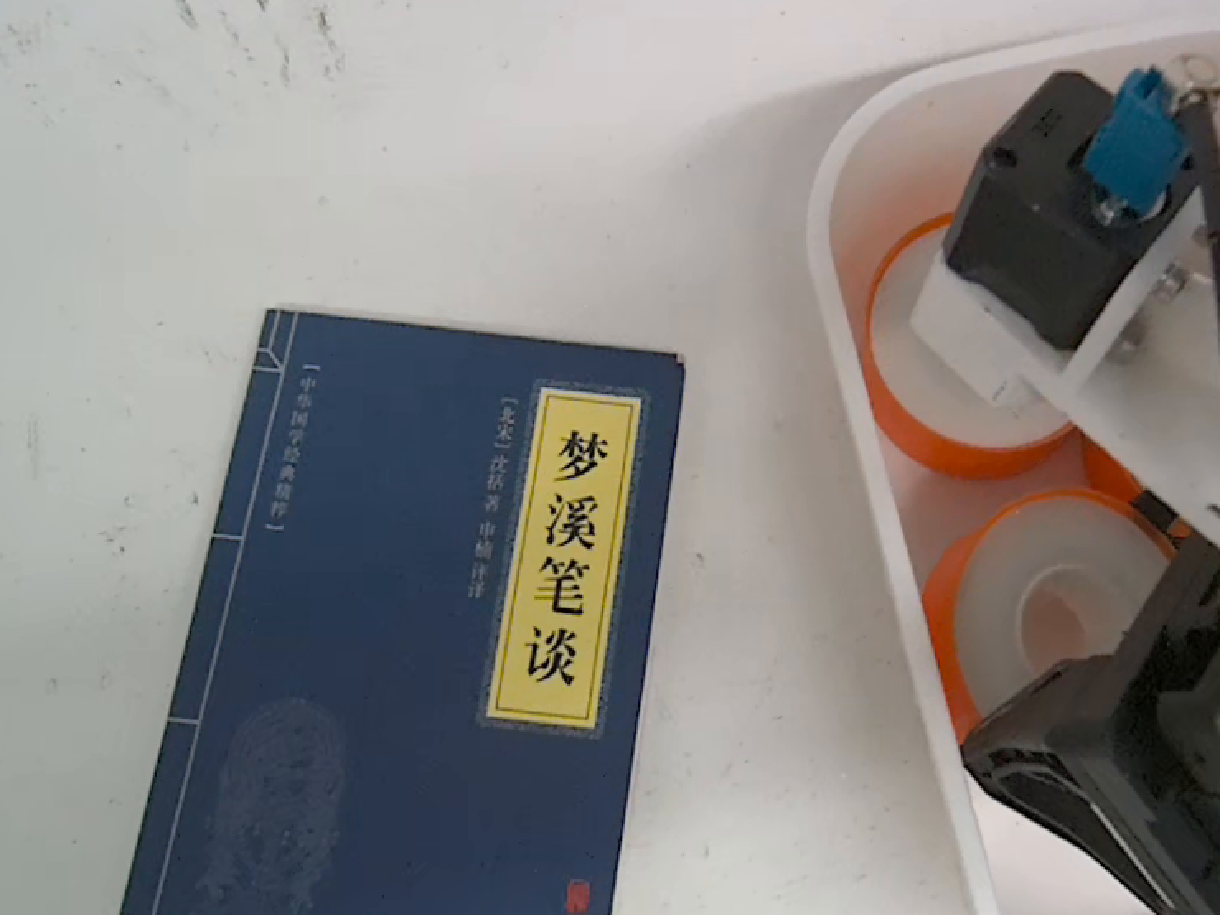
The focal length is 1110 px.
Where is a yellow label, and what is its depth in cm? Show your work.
Position in the image: (548, 680)
Edge pixels: (541, 725), (587, 393)
Apparent size = √((587 - 541)² + (725 - 393)²) = 335 px
Real size ≈ 9.1 cm
Depth = focal length × real size / apparent size = 1110 × 9.1 / 335 = 30.2 cm
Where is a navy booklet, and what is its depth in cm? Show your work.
Position in the image: (373, 872)
Edge pixels: (186, 651), (638, 715)
Apparent size = √((638 - 186)² + (715 - 651)²) = 457 px
Real size ≈ 12.6 cm
Depth = focal length × real size / apparent size = 1110 × 12.6 / 457 = 30.6 cm
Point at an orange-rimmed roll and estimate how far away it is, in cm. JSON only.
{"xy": [976, 439], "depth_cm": 30.8}
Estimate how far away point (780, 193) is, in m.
0.357
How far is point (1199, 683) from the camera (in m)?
0.186
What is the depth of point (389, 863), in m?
0.290
